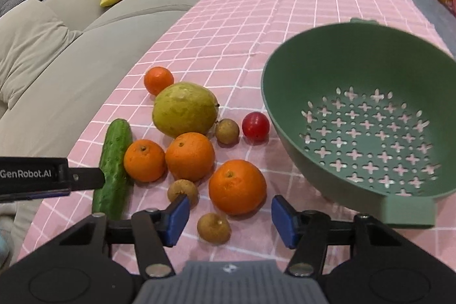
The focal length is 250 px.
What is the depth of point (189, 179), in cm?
22.0
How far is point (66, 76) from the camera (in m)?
0.520
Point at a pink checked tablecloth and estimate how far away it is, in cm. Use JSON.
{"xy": [299, 4], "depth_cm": 45.0}
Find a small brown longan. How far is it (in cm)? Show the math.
Position in the image: (214, 228)
Edges: (197, 224), (231, 232)
Apparent span = sqrt((231 - 197)^2 + (232 - 224)^2) = 35 px
Physical span ≈ 2.7 cm
Depth = focal length * physical span / apparent span = 250 * 2.7 / 35 = 19.3 cm
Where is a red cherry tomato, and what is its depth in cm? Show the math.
Position in the image: (256, 126)
Edges: (255, 111), (255, 140)
Apparent span = 140 - 111 = 29 px
Physical span ≈ 2.9 cm
Depth = focal length * physical span / apparent span = 250 * 2.9 / 29 = 25.0 cm
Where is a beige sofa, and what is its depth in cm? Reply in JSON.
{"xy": [55, 60], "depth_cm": 65.5}
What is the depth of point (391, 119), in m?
0.217
